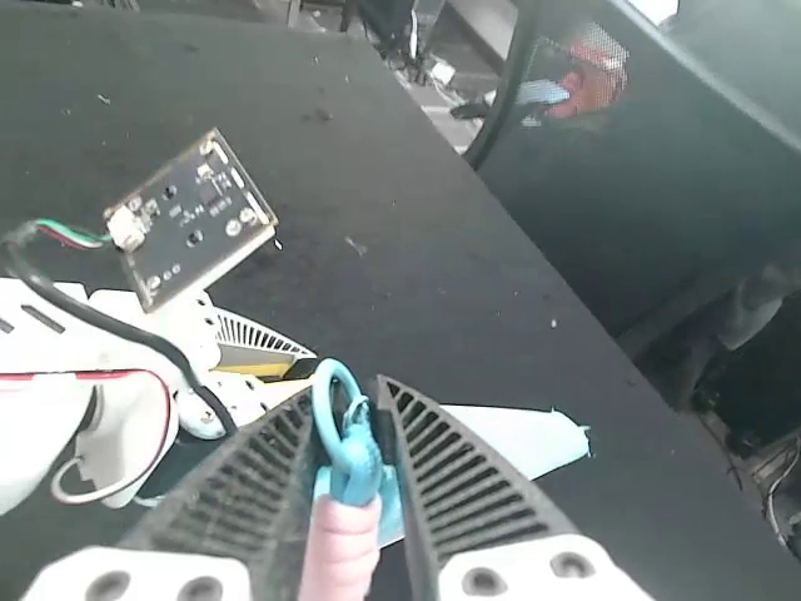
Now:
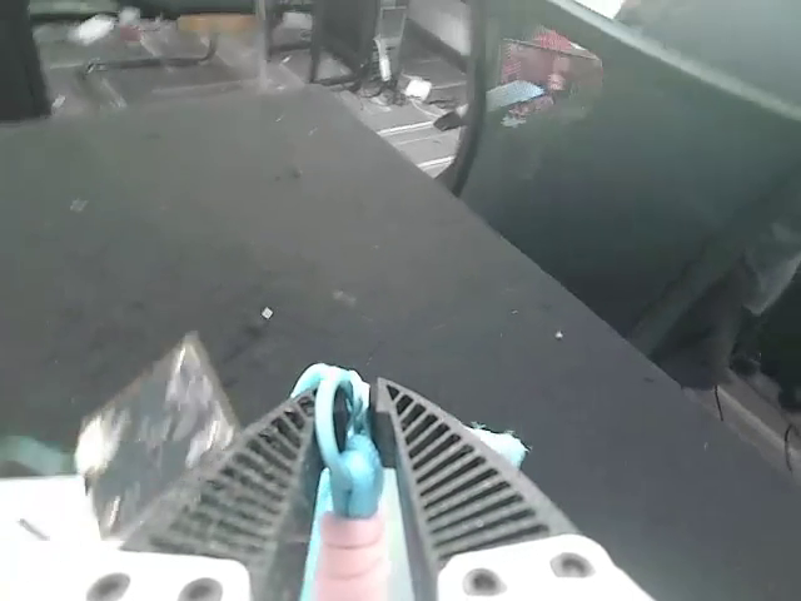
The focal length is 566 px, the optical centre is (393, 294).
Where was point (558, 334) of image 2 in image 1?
[553, 323]
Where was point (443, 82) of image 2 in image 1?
[468, 71]
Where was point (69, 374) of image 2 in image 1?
[72, 262]
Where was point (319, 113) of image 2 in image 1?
[356, 64]
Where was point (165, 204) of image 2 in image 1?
[191, 118]
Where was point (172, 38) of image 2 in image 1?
out of view
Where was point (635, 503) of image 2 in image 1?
[601, 493]
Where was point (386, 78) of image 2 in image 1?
[413, 54]
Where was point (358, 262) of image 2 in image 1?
[374, 215]
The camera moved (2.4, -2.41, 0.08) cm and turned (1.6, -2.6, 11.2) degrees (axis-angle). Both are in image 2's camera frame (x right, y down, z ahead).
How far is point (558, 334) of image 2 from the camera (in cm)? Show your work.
Same point in image 1: (553, 323)
Lens distortion: small
Corrected for the turn = (553, 323) rotated by (-1.6, 2.6, -11.2) degrees = (585, 305)
Shift in y = 305 - 334 = -29 px
Pixels from centre = 305 - 294 = 11 px
Depth = (focal length * move down - pixels from centre * move ahead) / shift = (566 * (-2.41) - 11 * 0.08) / (-29) = (-1364.06 - 0.88) / (-29) = -1364.94 / (-29) = 47.1 cm
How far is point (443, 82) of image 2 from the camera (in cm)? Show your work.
Same point in image 1: (468, 71)
Lens distortion: small
Corrected for the turn = (468, 71) rotated by (-1.6, 2.6, -11.2) degrees = (450, 75)
Shift in x = 450 - 443 = 7 px, too small to triangulate
Depth by eye: about 214.2 cm
